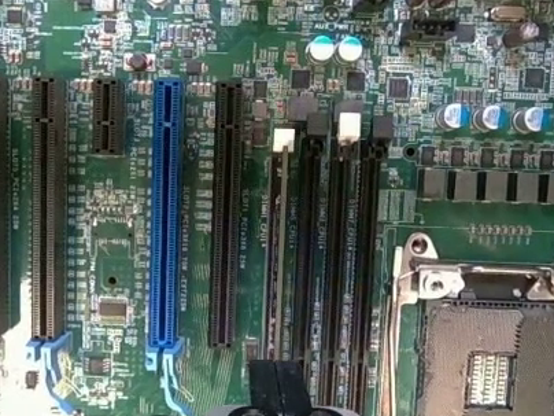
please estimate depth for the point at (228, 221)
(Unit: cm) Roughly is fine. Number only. 19
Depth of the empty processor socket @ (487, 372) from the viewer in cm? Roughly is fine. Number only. 20
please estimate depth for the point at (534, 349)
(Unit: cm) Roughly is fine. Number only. 20
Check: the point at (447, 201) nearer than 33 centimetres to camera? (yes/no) yes
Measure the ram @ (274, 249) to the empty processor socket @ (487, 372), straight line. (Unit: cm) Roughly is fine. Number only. 9
